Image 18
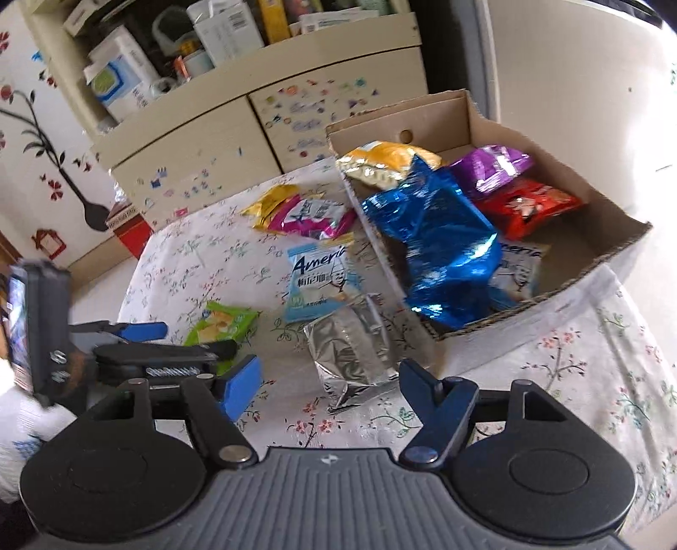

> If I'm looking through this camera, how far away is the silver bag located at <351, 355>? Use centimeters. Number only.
20.9
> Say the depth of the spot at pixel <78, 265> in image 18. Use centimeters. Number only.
105.0
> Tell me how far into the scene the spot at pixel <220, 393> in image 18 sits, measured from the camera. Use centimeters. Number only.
9.0
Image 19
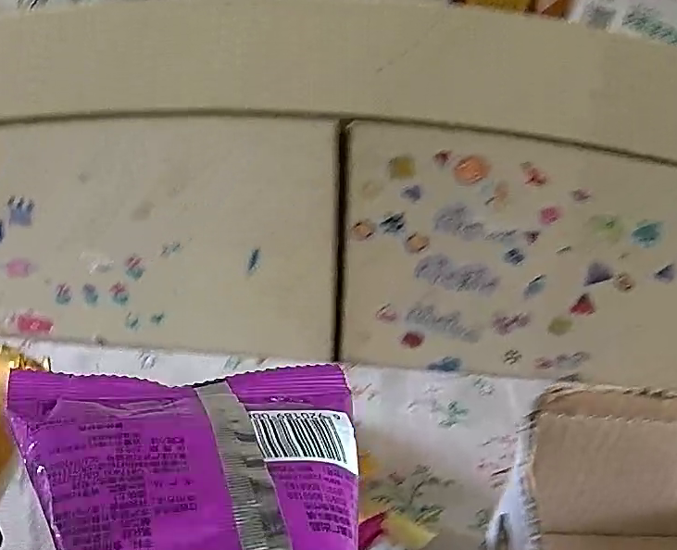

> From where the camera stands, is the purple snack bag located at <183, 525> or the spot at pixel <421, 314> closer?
purple snack bag located at <183, 525>
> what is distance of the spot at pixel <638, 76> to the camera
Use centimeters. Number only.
29.5
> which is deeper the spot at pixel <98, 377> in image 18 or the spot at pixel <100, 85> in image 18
spot at pixel <100, 85> in image 18
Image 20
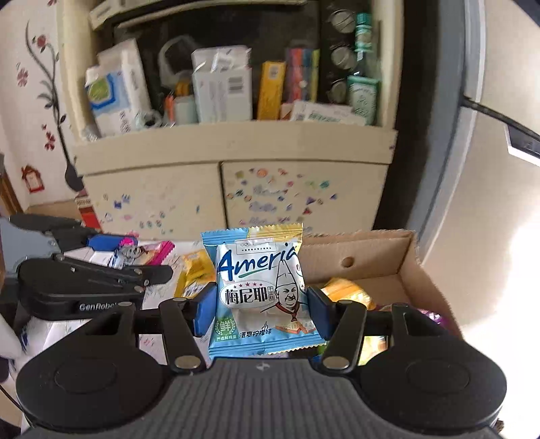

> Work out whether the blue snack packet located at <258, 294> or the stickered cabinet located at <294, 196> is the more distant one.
stickered cabinet
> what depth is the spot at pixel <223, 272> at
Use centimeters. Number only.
14.0
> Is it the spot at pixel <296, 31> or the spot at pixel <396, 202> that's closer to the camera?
spot at pixel <296, 31>
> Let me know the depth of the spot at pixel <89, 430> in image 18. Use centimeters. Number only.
5.2
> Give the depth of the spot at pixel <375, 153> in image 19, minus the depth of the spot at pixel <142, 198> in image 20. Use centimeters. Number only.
-6.5
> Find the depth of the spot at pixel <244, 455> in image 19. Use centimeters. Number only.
12.9
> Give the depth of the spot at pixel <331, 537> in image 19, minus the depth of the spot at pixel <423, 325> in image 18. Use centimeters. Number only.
-5.7
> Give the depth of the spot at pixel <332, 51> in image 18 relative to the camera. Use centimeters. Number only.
34.8
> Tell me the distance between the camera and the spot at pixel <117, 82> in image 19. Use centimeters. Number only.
31.7
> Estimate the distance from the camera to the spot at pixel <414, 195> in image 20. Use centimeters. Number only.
40.6
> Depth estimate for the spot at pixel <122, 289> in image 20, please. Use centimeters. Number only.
13.6
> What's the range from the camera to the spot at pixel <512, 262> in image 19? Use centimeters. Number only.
35.6
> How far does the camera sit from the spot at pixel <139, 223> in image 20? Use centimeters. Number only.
42.6
